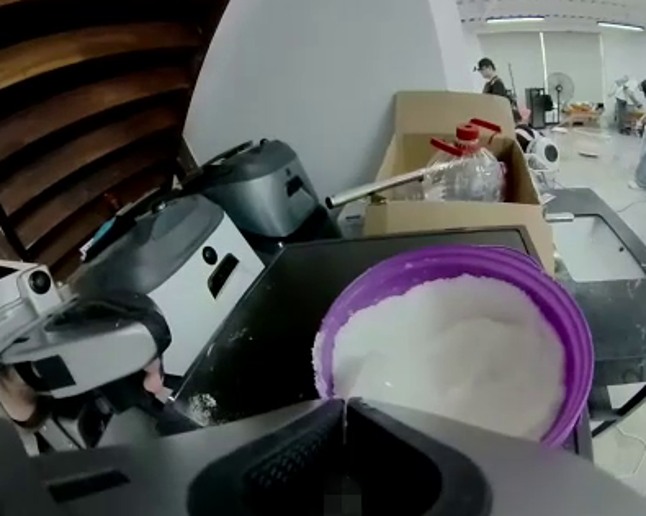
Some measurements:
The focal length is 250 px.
Compared with the spot at <480, 231>, is the spot at <373, 195> farther from the camera?
yes
Which is the more distant of the spot at <305, 84> and the spot at <484, 348>?
the spot at <305, 84>
how far is it the spot at <484, 348> to the spot at <185, 123>
about 79.4 inches
Which is closest to the camera between the spot at <545, 113> and the spot at <185, 123>?
the spot at <185, 123>
